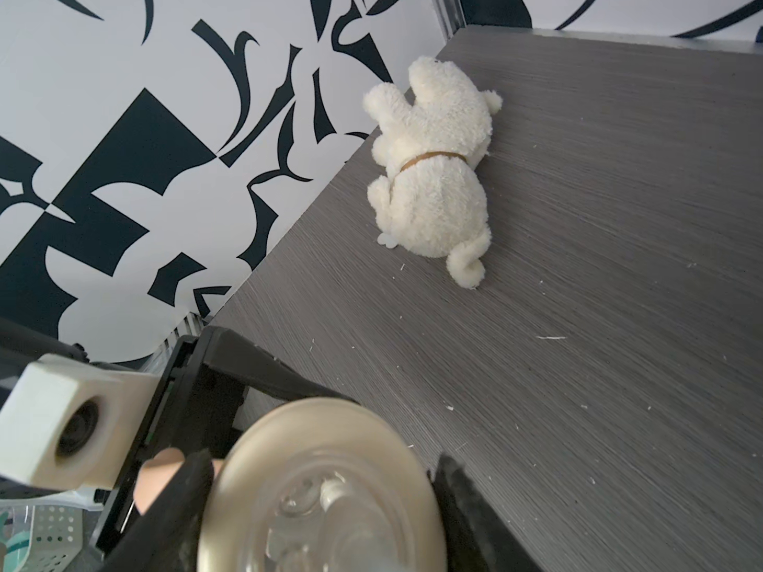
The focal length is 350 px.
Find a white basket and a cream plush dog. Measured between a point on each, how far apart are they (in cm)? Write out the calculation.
White basket: pixel (56, 523), depth ~ 56.3 cm
Cream plush dog: pixel (429, 198), depth ~ 37.5 cm
Offset in the image plane ~ 70.8 cm
Depth offset = 56.3 - 37.5 = 18.8 cm
Straight-line distance = sqrt(offset in the image plane**2 + depth offset**2) = sqrt(70.8**2 + 18.8**2) = 73.3 cm
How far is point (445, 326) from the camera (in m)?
0.40
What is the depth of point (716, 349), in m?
0.27
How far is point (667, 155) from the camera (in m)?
0.35
